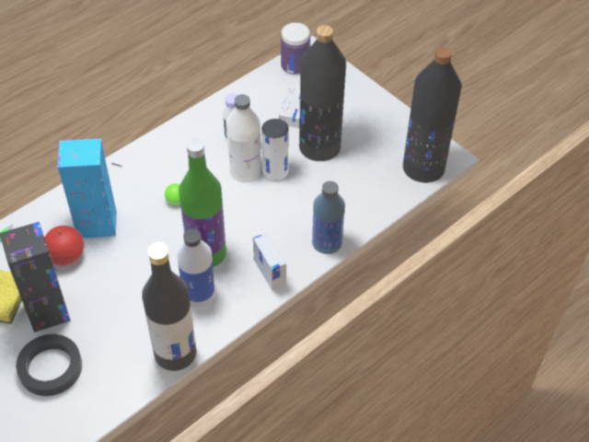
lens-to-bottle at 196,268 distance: 5.4 ft
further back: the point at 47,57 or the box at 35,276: The point at 47,57
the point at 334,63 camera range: 5.9 ft
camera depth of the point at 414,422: 5.8 ft
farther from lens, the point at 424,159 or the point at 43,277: The point at 424,159
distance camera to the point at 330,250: 6.0 ft
